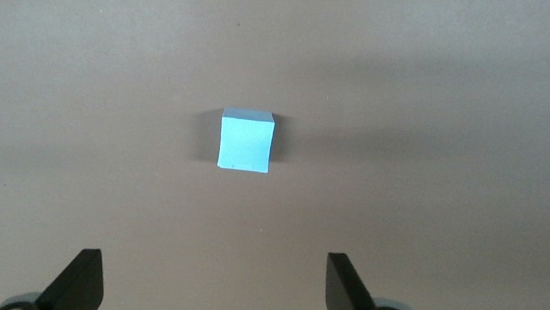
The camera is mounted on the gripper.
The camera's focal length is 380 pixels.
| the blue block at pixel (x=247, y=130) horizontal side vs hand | Right |
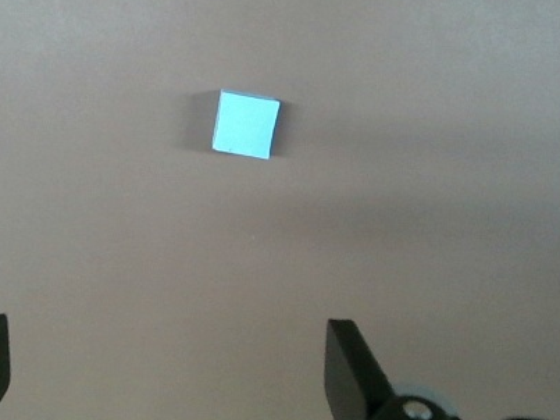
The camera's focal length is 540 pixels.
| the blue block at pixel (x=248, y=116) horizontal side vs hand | Right |
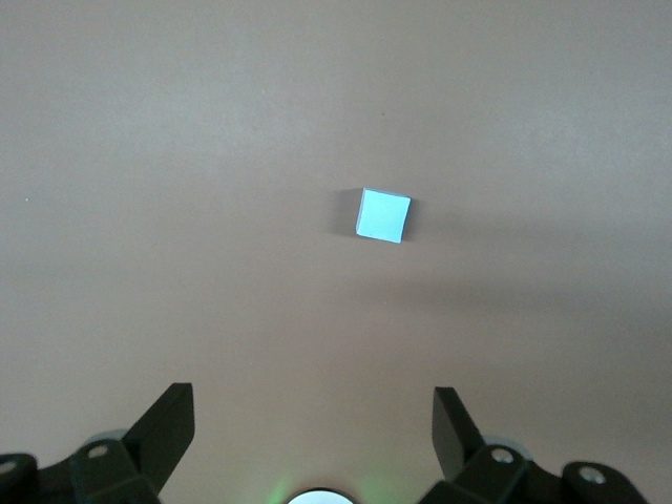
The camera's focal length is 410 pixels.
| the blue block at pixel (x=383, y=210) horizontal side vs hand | Right |
